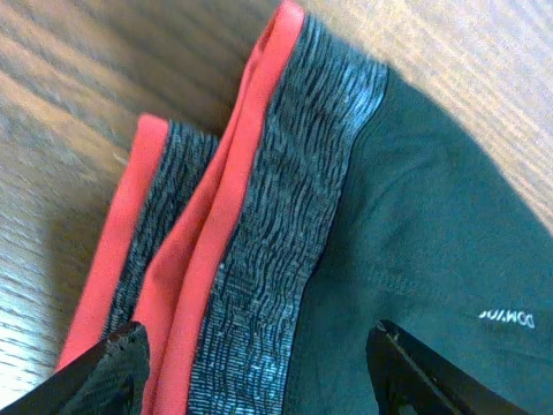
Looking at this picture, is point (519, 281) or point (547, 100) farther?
point (547, 100)

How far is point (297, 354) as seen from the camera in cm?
14.0

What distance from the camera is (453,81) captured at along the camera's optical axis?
19.6 centimetres

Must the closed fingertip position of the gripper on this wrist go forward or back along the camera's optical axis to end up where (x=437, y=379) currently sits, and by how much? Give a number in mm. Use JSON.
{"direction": "back", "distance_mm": 28}

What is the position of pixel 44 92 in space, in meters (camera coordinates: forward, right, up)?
(0.115, -0.074, 0.036)

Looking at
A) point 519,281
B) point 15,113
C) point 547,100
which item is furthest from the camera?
point 547,100

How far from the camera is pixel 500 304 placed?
0.637ft

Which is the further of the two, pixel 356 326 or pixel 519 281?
pixel 519 281

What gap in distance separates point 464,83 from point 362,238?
112 millimetres

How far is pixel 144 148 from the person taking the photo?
0.122 meters

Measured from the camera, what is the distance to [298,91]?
0.445 feet

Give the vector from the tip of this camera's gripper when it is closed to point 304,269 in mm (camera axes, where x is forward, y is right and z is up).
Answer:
(46, 16, 11)

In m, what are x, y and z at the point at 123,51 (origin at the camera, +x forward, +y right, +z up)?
(0.126, -0.053, 0.054)

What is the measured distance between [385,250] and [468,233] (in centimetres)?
5.5

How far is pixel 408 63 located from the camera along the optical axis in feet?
0.600

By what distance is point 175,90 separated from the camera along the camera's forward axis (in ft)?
0.436

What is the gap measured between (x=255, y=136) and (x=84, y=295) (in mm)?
74

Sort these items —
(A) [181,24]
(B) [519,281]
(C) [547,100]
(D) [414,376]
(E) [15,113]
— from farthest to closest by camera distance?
1. (C) [547,100]
2. (B) [519,281]
3. (A) [181,24]
4. (E) [15,113]
5. (D) [414,376]

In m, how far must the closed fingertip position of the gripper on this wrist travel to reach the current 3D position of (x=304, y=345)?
0.052

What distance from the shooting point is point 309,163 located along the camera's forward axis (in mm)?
139

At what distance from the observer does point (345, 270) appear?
5.86 inches

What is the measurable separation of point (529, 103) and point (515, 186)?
0.170 ft

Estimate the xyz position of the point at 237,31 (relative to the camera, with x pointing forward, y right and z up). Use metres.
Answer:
(0.145, -0.015, 0.068)

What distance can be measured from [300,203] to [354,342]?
0.199 feet

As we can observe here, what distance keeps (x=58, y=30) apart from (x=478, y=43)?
0.203m

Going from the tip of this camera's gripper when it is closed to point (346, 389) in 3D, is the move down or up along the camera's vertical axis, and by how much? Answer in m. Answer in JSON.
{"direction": "down", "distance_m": 0.037}

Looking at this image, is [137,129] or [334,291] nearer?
[137,129]
